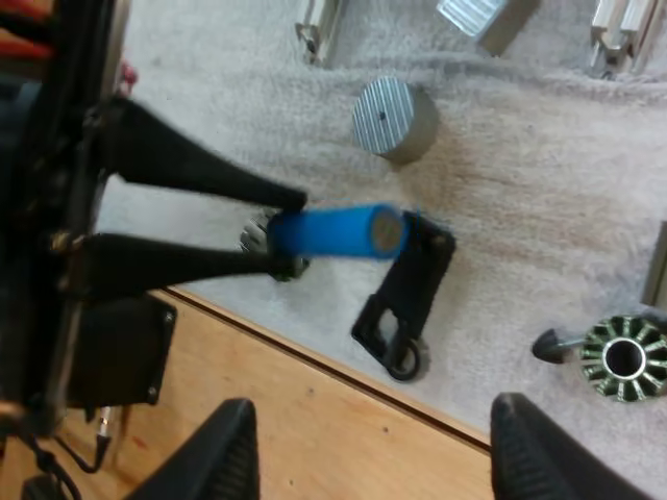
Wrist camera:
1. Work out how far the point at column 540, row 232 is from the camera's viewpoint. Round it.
36 cm
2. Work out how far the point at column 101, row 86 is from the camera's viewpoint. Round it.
21 cm
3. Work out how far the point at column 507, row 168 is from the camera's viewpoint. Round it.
38 cm
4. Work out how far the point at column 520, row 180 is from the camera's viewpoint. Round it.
37 cm
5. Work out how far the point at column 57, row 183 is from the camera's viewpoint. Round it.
21 cm
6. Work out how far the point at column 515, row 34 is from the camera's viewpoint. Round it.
38 cm
